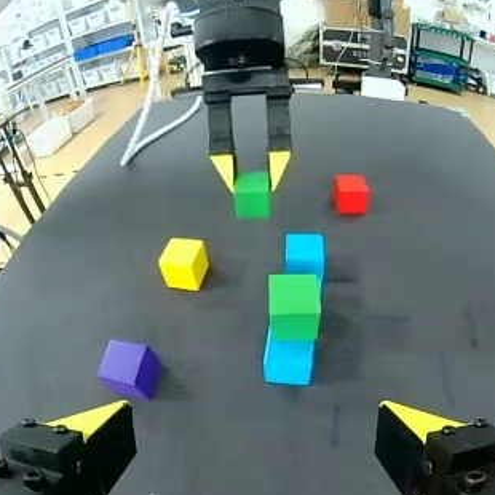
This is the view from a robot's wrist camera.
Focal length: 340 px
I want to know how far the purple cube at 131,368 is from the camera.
Approx. 20.2 cm
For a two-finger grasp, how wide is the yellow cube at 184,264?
Approx. 4.0 cm
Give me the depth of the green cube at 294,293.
Approx. 19.7 cm
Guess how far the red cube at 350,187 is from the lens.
Approx. 32.1 cm
